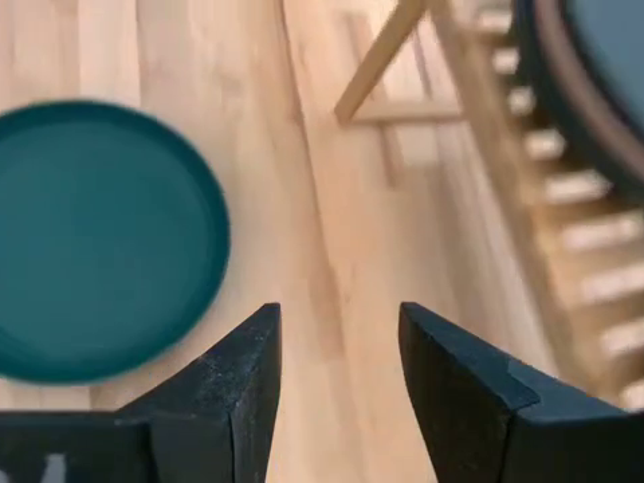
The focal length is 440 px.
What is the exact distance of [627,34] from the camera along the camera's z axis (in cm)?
22.0

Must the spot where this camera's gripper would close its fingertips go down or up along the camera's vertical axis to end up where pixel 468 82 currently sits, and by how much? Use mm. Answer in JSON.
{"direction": "up", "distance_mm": 109}

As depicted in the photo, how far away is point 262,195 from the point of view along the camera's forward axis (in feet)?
1.18

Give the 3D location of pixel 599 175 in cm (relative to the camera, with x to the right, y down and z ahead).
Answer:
(13.8, -3.3, 22.2)

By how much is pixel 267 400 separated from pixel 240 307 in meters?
0.25

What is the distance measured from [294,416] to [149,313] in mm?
128

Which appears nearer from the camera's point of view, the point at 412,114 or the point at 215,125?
the point at 215,125

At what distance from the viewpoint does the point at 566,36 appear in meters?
0.21

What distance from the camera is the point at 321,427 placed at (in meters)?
0.32

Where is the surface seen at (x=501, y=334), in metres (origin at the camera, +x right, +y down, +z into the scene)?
(0.160, 0.084, 0.397)

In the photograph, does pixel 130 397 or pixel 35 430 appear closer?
pixel 35 430

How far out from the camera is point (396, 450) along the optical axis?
33.5 cm

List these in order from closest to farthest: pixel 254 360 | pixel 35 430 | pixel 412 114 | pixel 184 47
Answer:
1. pixel 35 430
2. pixel 254 360
3. pixel 184 47
4. pixel 412 114

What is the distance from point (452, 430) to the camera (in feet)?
0.26

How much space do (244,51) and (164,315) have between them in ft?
0.81

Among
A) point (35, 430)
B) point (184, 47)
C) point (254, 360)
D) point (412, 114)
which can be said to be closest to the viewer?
point (35, 430)

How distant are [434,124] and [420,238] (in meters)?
0.13

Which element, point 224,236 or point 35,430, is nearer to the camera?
point 35,430

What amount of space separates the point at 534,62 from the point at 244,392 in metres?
0.23

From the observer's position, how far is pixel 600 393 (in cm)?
20.2

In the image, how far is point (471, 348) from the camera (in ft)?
0.26

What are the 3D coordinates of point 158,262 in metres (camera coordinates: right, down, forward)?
(-0.119, 0.015, 0.312)

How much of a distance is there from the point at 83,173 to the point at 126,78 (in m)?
0.10

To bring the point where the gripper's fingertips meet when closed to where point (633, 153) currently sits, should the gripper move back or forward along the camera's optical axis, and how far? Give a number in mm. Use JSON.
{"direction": "forward", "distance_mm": 92}

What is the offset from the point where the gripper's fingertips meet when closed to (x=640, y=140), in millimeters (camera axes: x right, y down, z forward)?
(137, -65, 91)

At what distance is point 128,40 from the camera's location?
1.186 feet

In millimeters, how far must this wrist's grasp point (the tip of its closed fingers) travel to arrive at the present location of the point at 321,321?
240
